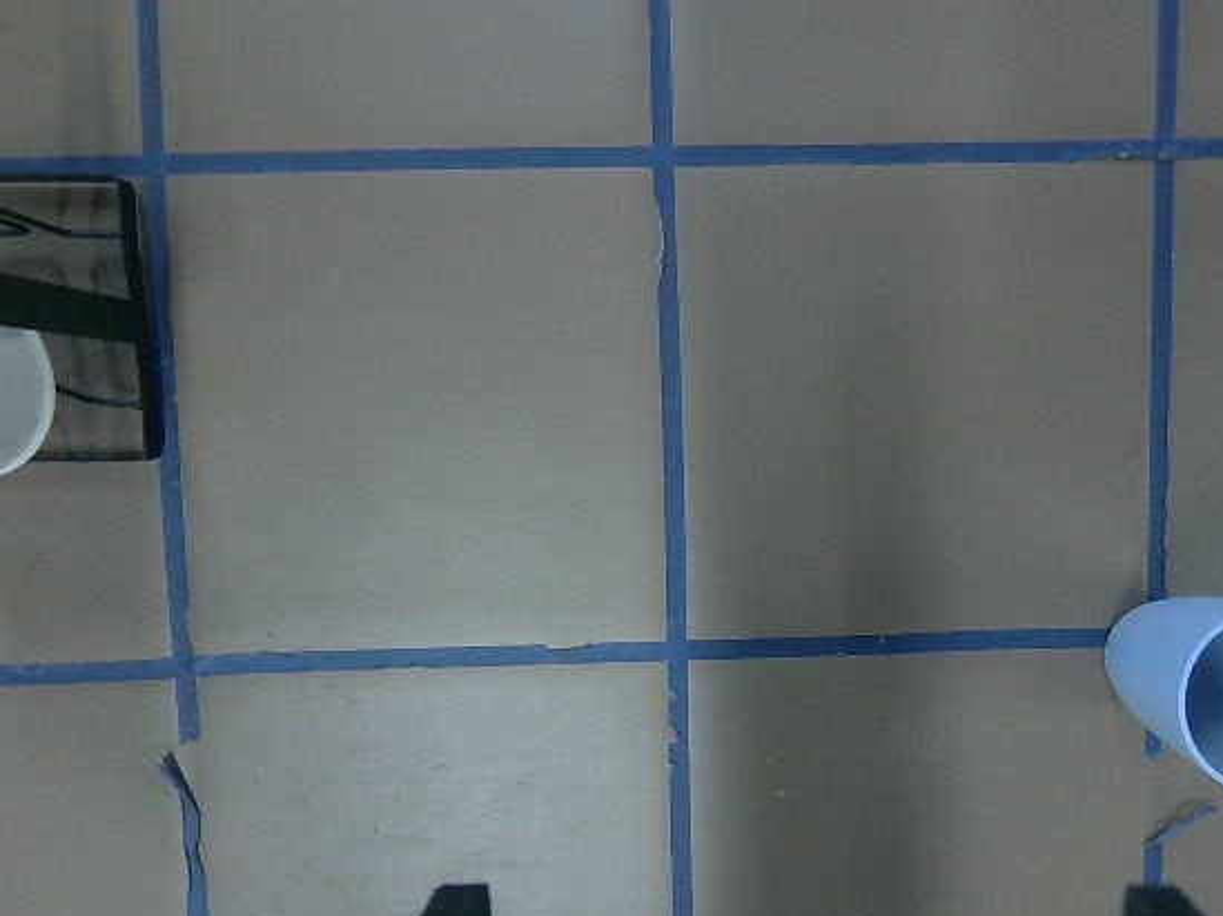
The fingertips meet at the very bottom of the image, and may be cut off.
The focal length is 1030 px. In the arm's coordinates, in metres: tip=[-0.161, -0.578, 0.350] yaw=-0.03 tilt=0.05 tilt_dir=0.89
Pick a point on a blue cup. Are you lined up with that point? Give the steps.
Blue cup: at (1190, 663)
Where the gripper would land: (723, 607)
Gap right in the image ~ 0.188 m
Gap up in the image ~ -0.012 m
Image right, in the arm's axes = (cos(yaw), sin(yaw)) = (cos(-0.03), sin(-0.03)) = (1.000, -0.030)
Image up, in the arm's axes = (-sin(yaw), cos(yaw)) = (0.030, 1.000)
Move = gap right * image right + gap up * image up = 0.188 * (1.000, -0.030) + (-0.012) * (0.030, 1.000) = (0.188, -0.018) m
New position = tip + move = (-0.161, -0.578) + (0.188, -0.018) = (0.027, -0.596) m
Length of the move = sqrt(0.188**2 + (-0.018)**2) = 0.189 m
Lined up (within 0.02 m)? 0.189 >= 0.02, so no
